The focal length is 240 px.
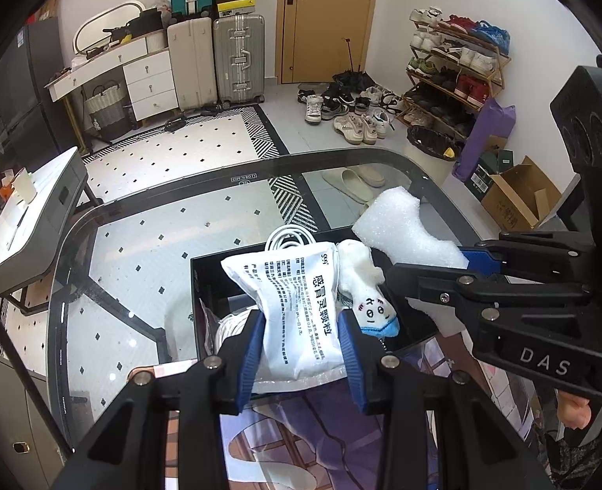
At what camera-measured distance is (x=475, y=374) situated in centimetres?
18.5

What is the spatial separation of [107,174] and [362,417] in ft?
5.18

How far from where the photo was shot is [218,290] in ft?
0.70

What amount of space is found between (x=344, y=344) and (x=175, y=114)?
186.0 cm

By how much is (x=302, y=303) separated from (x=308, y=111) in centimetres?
148.6

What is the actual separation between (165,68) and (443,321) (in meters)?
1.80

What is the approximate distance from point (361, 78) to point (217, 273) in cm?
221.6

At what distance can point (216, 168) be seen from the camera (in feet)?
1.18

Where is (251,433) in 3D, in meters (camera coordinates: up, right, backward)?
(-0.157, -0.042, -0.153)

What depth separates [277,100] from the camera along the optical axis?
5.145 feet

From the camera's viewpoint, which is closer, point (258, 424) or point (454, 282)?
point (454, 282)

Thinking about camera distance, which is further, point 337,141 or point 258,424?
point 337,141

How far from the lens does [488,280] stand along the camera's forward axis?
78 mm

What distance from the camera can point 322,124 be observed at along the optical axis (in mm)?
1348

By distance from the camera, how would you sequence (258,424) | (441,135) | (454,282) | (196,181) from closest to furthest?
(454,282) < (258,424) < (196,181) < (441,135)

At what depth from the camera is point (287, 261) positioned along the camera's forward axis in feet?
0.43

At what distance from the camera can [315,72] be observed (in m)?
1.82

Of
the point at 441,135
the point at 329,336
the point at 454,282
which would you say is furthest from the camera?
the point at 441,135

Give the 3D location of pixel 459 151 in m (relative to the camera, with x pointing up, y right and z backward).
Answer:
(0.386, 0.639, -0.768)

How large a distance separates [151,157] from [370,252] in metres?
1.36

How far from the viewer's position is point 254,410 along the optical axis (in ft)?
0.55

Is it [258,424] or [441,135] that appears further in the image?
[441,135]

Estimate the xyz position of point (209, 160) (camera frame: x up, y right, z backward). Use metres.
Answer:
(0.411, -0.445, -1.062)
